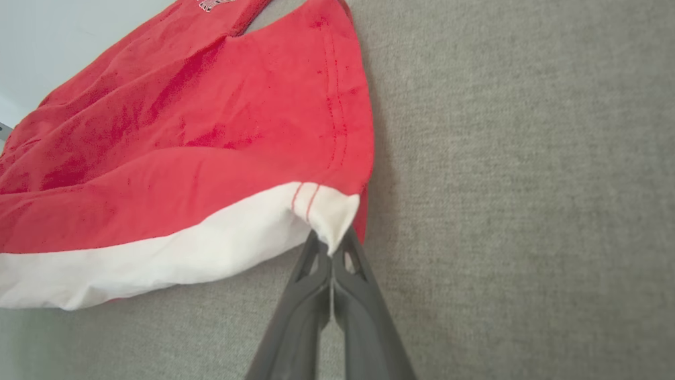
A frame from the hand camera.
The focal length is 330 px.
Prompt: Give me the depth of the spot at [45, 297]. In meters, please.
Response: Roughly 0.193 meters from the viewpoint.

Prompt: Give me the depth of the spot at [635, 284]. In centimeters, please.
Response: It's 8.2 centimeters away.

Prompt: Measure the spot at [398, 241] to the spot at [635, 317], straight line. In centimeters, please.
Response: 7.0 centimeters

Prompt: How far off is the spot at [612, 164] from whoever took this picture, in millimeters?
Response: Depth: 98 millimeters.

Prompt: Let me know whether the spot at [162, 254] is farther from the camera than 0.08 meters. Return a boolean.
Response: True

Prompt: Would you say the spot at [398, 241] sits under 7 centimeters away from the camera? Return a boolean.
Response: False

